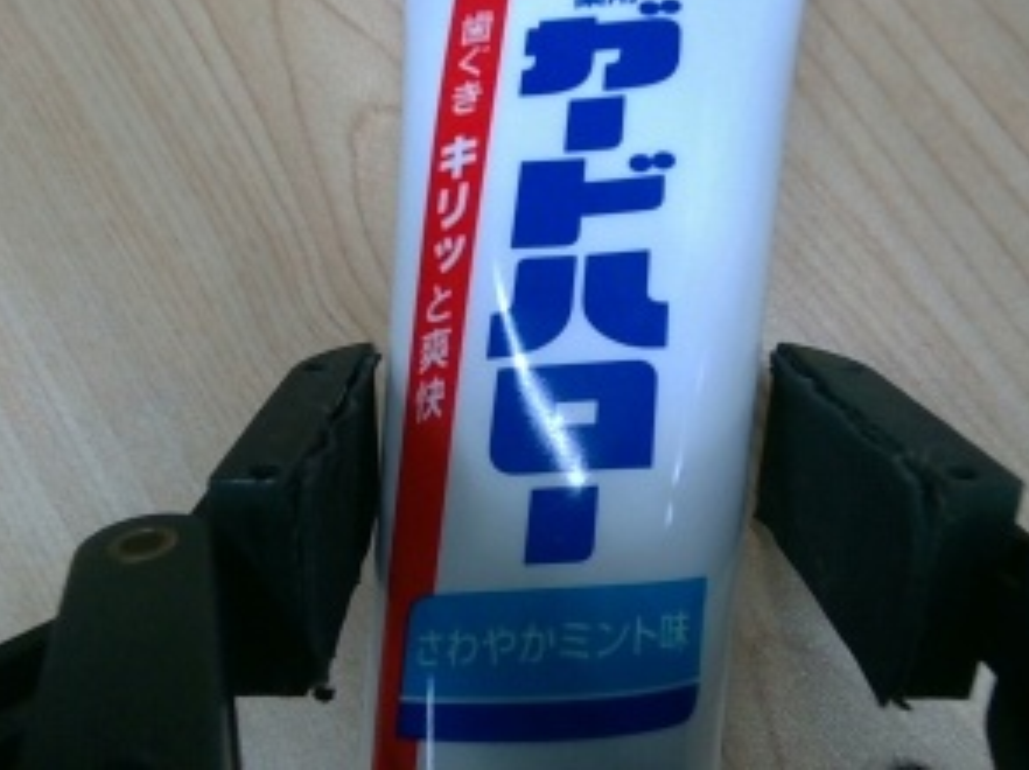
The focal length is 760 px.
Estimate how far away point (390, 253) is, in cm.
11.8
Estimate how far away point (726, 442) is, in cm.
7.6
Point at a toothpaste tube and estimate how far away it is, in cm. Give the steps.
Location: (589, 281)
Opposite edges: (395, 340), (759, 357)
Apparent size = √((759 − 395)² + (357 − 340)²) = 364 px
Real size ≈ 3.8 cm
Depth = focal length × real size ÷ apparent size = 760 × 3.8 ÷ 364 = 7.9 cm
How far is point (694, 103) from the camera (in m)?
0.09
